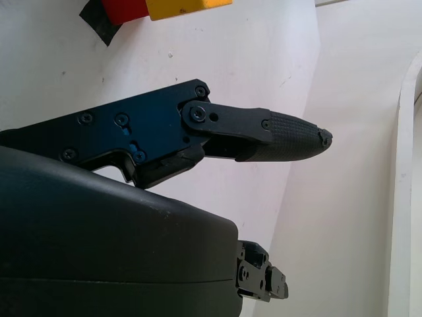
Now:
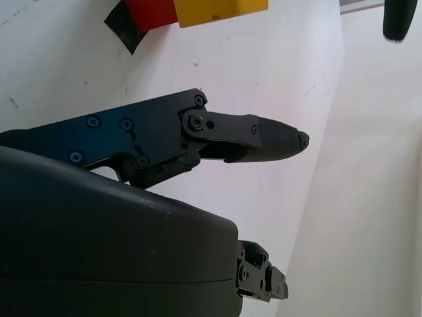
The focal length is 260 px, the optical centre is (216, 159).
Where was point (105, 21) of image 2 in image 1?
[79, 14]
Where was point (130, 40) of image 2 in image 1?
[105, 32]
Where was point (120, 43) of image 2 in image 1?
[96, 35]
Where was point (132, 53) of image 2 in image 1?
[107, 45]
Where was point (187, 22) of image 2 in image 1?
[158, 16]
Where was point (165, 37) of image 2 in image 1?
[139, 29]
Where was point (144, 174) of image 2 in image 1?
on the gripper
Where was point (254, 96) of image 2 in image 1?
[230, 86]
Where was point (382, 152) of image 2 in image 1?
[356, 138]
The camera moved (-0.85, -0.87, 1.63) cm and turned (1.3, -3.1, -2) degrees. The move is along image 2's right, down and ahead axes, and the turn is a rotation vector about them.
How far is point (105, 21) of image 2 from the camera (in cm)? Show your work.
Match in image 1: (79, 14)
Lens distortion: small
Without the rotation = (79, 14) rotated by (-1.3, 3.1, 2) degrees = (103, 21)
Shift in x = 103 - 105 = -2 px, too small to triangulate
Estimated depth ≈ 17.9 cm
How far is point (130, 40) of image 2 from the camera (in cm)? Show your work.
Match in image 1: (105, 32)
Lens distortion: small
Without the rotation = (105, 32) rotated by (-1.3, 3.1, 2) degrees = (127, 38)
Shift in x = 127 - 130 = -3 px, too small to triangulate
Estimated depth ≈ 19.6 cm
